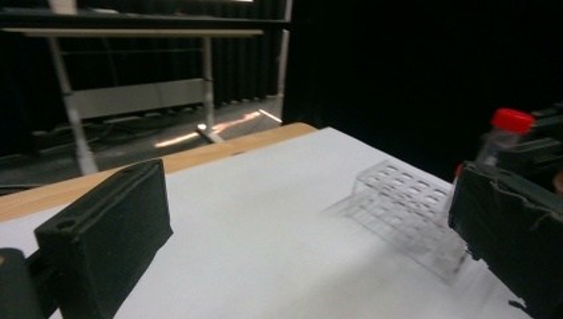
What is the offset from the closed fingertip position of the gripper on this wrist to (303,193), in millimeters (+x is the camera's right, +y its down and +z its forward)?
(26, 46, 357)

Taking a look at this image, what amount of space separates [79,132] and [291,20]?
1268 millimetres

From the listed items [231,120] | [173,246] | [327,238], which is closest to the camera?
[173,246]

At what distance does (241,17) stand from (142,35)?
3.995ft

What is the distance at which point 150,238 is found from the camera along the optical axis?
0.075 meters

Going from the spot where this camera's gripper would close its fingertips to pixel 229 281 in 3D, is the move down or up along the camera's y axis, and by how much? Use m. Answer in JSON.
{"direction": "down", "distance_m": 0.125}

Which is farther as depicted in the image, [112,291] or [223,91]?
[223,91]

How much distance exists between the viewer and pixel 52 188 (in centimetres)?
45.0

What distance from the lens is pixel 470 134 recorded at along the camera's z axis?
949mm

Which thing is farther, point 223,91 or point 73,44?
point 223,91

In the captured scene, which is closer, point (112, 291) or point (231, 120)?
point (112, 291)

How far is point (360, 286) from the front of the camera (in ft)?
1.061

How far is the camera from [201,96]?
1.887 metres

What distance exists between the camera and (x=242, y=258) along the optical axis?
13.51 inches

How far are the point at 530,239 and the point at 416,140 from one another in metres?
1.160

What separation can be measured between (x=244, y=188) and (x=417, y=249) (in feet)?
0.869

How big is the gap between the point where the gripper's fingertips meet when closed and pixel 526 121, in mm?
187

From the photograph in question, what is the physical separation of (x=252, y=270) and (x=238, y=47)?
2300 mm

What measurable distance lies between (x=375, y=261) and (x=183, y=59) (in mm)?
2057

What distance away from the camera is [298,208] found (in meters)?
0.435

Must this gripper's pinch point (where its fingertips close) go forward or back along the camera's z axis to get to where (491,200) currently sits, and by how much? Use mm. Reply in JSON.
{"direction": "back", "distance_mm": 41}

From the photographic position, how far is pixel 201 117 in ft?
7.460

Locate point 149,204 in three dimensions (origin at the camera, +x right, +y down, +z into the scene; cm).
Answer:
(-3.5, 1.1, 7.5)

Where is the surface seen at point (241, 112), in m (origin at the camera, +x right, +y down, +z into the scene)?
(-0.344, -0.404, 2.436)

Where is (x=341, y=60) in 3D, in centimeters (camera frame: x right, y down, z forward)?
(27.9, -46.2, 133.6)

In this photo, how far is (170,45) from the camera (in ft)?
6.373

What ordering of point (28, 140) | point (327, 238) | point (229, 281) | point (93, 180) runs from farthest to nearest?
point (28, 140)
point (93, 180)
point (327, 238)
point (229, 281)
